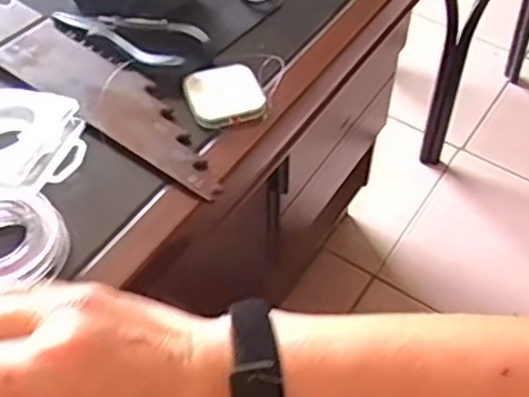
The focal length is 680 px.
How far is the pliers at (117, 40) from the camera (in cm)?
53.3
